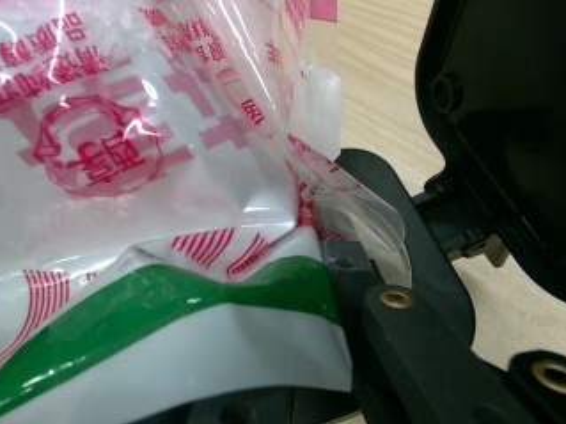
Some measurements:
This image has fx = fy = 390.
Estimate the true distance between the spot at pixel (x=495, y=50) and the spot at pixel (x=375, y=144).
[a] 2.9 centimeters
[b] 6.3 centimeters
[c] 1.3 centimeters
[d] 13.6 centimeters
[d] 13.6 centimeters
If you stretched a string from the spot at pixel (x=387, y=311) straight to the spot at pixel (x=449, y=157), how long would it be?
[a] 6.0 centimeters
[b] 10.1 centimeters
[c] 3.6 centimeters
[d] 17.1 centimeters
[a] 6.0 centimeters
What's the range from the camera to the spot at pixel (x=387, y=311)?
[a] 53.4 centimeters
[b] 26.5 centimeters
[c] 6.5 centimeters
[d] 13.2 centimeters
[c] 6.5 centimeters
